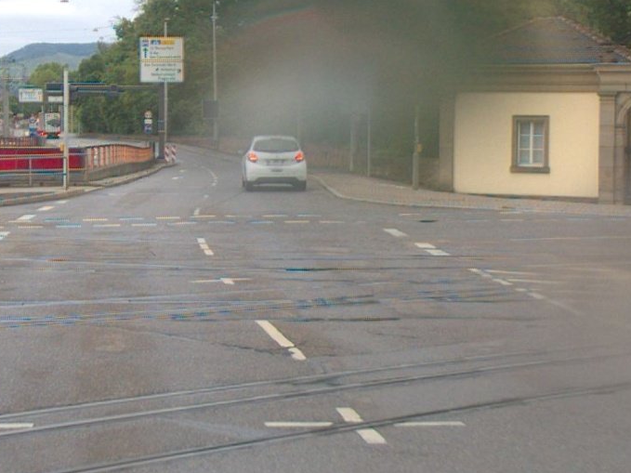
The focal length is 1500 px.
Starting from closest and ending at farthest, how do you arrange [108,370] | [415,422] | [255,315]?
[415,422] → [108,370] → [255,315]

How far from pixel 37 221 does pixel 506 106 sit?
2528 cm

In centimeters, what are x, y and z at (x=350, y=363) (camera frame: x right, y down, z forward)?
(25, 89, 1115)

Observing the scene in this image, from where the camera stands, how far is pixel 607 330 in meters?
13.7

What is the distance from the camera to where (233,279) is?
1779 centimetres

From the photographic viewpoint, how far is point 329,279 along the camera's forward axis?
18.1 meters

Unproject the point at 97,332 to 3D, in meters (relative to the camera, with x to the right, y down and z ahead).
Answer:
(-1.85, 0.77, 12.68)

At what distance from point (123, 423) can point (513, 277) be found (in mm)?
10398

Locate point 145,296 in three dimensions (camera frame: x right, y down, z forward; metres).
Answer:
(-1.83, 0.62, 16.09)

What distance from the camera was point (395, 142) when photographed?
6149 cm

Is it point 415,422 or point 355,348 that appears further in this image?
point 355,348

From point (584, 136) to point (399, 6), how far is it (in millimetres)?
9970

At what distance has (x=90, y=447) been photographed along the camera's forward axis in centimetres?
794

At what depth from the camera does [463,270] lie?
1914cm

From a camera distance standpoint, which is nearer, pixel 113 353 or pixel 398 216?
pixel 113 353

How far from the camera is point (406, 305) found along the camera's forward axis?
15435 millimetres

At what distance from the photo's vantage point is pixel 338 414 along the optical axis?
9159 mm

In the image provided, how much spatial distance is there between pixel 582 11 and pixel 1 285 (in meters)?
47.5

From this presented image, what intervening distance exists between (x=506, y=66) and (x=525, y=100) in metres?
1.26

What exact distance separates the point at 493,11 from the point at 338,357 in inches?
1788

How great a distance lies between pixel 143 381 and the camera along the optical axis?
33.0ft

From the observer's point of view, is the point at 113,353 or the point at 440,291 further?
the point at 440,291

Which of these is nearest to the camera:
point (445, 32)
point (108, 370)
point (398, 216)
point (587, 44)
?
point (108, 370)
